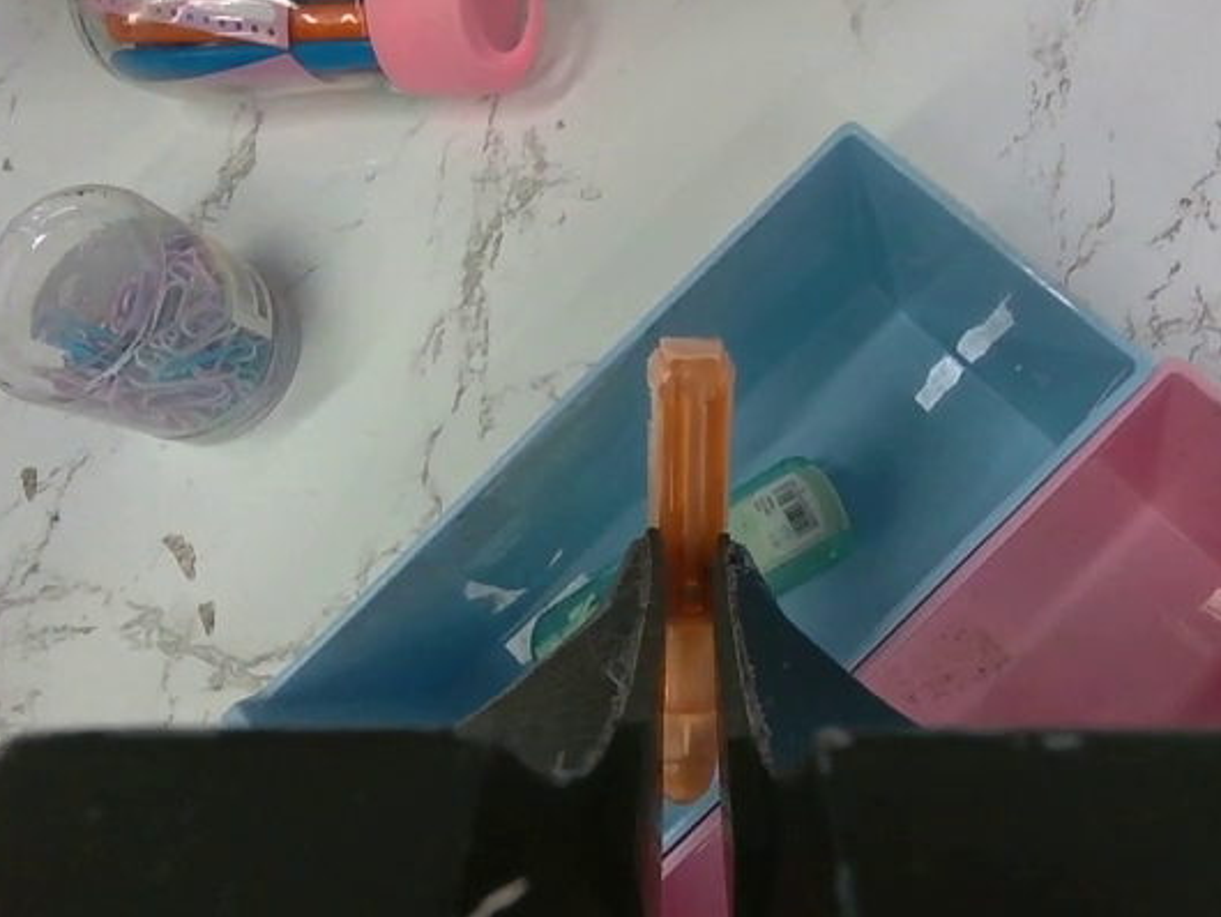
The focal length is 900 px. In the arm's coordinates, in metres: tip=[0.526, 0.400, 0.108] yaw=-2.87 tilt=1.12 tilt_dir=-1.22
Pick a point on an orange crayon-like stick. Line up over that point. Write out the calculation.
Orange crayon-like stick: at (685, 441)
Spot straight below the gripper: (693, 565)
Error right in the image ≈ 0.001 m
Error up in the image ≈ 0.016 m
Image right, in the arm's axes = (cos(yaw), sin(yaw)) = (cos(-2.87), sin(-2.87)) = (-0.963, -0.268)
Image up, in the arm's axes = (-sin(yaw), cos(yaw)) = (0.268, -0.963)
Move = error right * image right + error up * image up = 0.001 * (-0.963, -0.268) + 0.016 * (0.268, -0.963) = (0.003, -0.016) m
Goal = tip + move = (0.526, 0.400) + (0.003, -0.016) = (0.529, 0.384) m
Distance to move = sqrt(0.003^2 + (-0.016)^2) = 0.016 m
Lined up before the move (within 0.02 m)? 0.016 < 0.02, so yes
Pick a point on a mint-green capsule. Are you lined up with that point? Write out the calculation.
Mint-green capsule: at (786, 521)
Spot straight below the gripper: (693, 565)
Error right in the image ≈ 0.011 m
Error up in the image ≈ 0.018 m
Image right, in the arm's axes = (cos(yaw), sin(yaw)) = (cos(-2.87), sin(-2.87)) = (-0.963, -0.268)
Image up, in the arm's axes = (-sin(yaw), cos(yaw)) = (0.268, -0.963)
Move = error right * image right + error up * image up = 0.011 * (-0.963, -0.268) + 0.018 * (0.268, -0.963) = (-0.006, -0.020) m
Goal = tip + move = (0.526, 0.400) + (-0.006, -0.020) = (0.520, 0.380) m
Distance to move = sqrt((-0.006)^2 + (-0.020)^2) = 0.021 m
Lined up (within 0.02 m)? 0.021 >= 0.02, so no
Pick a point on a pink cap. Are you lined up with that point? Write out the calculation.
Pink cap: at (431, 14)
Spot straight below the gripper: (693, 565)
Error right in the image ≈ -0.079 m
Error up in the image ≈ 0.154 m
Image right, in the arm's axes = (cos(yaw), sin(yaw)) = (cos(-2.87), sin(-2.87)) = (-0.963, -0.268)
Image up, in the arm's axes = (-sin(yaw), cos(yaw)) = (0.268, -0.963)
Move = error right * image right + error up * image up = -0.079 * (-0.963, -0.268) + 0.154 * (0.268, -0.963) = (0.117, -0.127) m
Goal = tip + move = (0.526, 0.400) + (0.117, -0.127) = (0.643, 0.273) m
Distance to move = sqrt(0.117^2 + (-0.127)^2) = 0.173 m
Lined up (within 0.02 m)? 0.173 >= 0.02, so no
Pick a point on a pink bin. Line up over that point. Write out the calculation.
Pink bin: at (1217, 577)
Spot straight below the gripper: (693, 565)
Error right in the image ≈ 0.110 m
Error up in the image ≈ 0.004 m
Image right, in the arm's axes = (cos(yaw), sin(yaw)) = (cos(-2.87), sin(-2.87)) = (-0.963, -0.268)
Image up, in the arm's axes = (-sin(yaw), cos(yaw)) = (0.268, -0.963)
Move = error right * image right + error up * image up = 0.110 * (-0.963, -0.268) + 0.004 * (0.268, -0.963) = (-0.105, -0.033) m
Goal = tip + move = (0.526, 0.400) + (-0.105, -0.033) = (0.421, 0.367) m
Distance to move = sqrt((-0.105)^2 + (-0.033)^2) = 0.110 m
Lined up before the move (within 0.02 m)? 0.110 >= 0.02, so no
